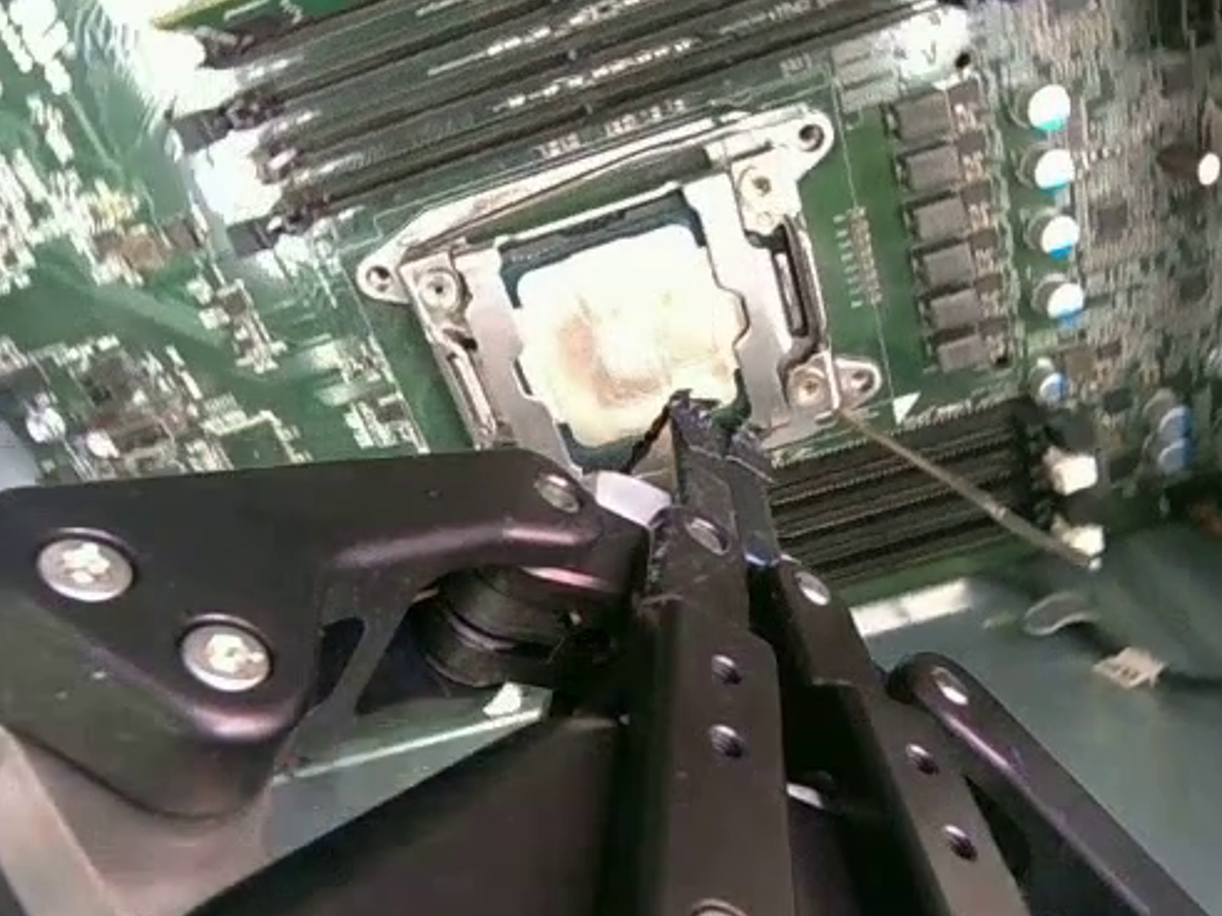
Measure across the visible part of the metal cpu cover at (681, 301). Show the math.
True size ≈ 8.2 cm
Edges: (441, 361), (813, 269)
Size in pixels = sqrt((813 - 441)^2 + (361 - 269)^2) = 383 px
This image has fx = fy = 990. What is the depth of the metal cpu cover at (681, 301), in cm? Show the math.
Distance = focal length * true size / size in pixels = 990 * 8.2 / 383 = 21.2 cm
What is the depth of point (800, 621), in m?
0.12
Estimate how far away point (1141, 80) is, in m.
0.19
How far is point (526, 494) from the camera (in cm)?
11.3
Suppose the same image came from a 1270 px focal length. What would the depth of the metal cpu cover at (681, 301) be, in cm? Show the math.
Distance = focal length * true size / size in pixels = 1270 * 8.2 / 383 = 27.2 cm
